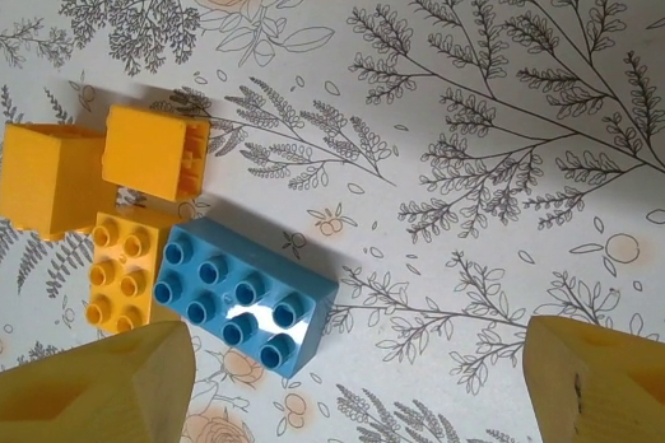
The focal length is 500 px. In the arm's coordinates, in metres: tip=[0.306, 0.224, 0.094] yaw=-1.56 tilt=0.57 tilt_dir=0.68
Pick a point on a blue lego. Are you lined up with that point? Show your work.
Blue lego: pixel (265, 304)
Going straight down, the gripper lands at: (444, 257)
Gap right in the picture ≈ -0.059 m
Gap up in the picture ≈ -0.016 m
Picture right, in the arm's axes = (cos(yaw), sin(yaw)) = (cos(-1.56), sin(-1.56)) = (0.011, -1.000)
Picture up, in the arm's axes = (-sin(yaw), cos(yaw)) = (1.000, 0.011)
Move = gap right × picture right + gap up × picture up = -0.059 × (0.011, -1.000) + (-0.016) × (1.000, 0.011) = (-0.017, 0.059) m
Target = tip + move = (0.306, 0.224) + (-0.017, 0.059) = (0.289, 0.283) m
Length of the move = √((-0.017)² + 0.059²) = 0.061 m
Lined up (within 0.02 m)? 0.061 ≥ 0.02, so no
